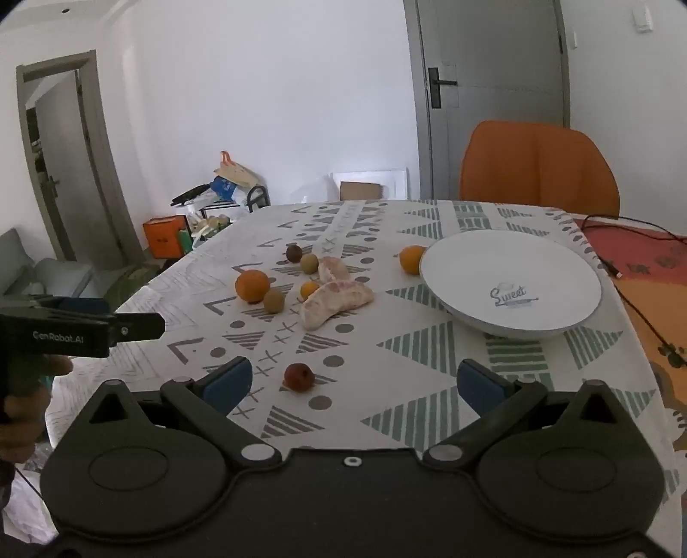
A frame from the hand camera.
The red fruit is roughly 0.03 m across.
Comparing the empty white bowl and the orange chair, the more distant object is the orange chair.
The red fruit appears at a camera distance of 0.26 m.
